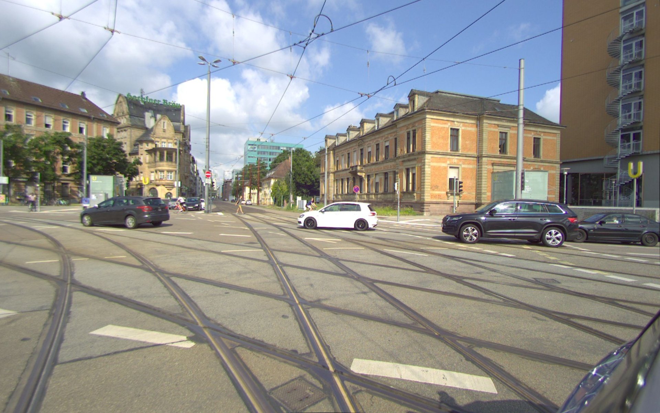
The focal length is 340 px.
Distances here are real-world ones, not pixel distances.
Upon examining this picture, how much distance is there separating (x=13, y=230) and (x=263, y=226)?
10.3 metres

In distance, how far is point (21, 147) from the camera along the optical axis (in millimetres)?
49076

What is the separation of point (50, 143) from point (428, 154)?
54.3 m

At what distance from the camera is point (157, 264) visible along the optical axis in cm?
735

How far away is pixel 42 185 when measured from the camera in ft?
186

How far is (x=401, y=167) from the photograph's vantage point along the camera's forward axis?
40.2 meters

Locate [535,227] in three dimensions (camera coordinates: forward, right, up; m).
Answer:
(12.09, 7.42, -0.85)

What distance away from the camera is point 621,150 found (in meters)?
43.3

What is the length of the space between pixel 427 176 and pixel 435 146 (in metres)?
3.24

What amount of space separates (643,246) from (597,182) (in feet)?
197

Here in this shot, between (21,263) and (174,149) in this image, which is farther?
(174,149)

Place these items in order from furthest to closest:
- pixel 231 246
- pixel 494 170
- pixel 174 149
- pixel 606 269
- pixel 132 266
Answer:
pixel 174 149 → pixel 494 170 → pixel 231 246 → pixel 606 269 → pixel 132 266

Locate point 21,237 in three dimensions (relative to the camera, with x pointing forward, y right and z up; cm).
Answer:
(1162, -1034, -116)

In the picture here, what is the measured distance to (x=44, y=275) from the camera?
6.29m

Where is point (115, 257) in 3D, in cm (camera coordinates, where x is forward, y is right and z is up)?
(818, -503, -127)

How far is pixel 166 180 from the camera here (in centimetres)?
7606

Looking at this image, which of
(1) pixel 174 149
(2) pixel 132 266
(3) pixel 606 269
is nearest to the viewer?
(2) pixel 132 266

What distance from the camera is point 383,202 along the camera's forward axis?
45.7 metres

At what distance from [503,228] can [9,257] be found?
14.4m

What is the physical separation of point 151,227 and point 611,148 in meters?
54.0

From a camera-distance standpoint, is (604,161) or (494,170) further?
(604,161)

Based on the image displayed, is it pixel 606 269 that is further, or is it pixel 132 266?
pixel 606 269

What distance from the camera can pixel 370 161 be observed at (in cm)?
4952
